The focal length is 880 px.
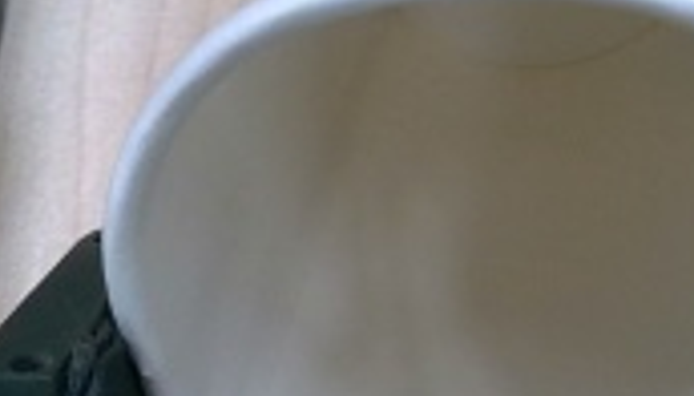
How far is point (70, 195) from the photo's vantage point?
7.34 inches

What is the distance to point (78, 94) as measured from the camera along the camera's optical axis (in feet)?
0.626

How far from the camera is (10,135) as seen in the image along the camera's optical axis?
7.39 inches

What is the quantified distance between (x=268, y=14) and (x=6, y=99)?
14.9cm

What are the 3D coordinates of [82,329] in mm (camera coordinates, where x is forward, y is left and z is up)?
(72, 22, -11)

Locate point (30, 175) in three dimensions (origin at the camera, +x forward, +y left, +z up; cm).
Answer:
(18.7, 6.6, 0.4)

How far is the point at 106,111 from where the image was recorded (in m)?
0.191

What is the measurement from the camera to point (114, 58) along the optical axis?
0.193m

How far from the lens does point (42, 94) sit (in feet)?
0.624

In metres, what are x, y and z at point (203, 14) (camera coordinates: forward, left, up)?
(0.197, 0.031, 0.040)

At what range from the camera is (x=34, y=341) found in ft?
0.232

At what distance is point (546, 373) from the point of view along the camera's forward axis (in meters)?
0.097

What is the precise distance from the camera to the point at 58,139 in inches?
7.42
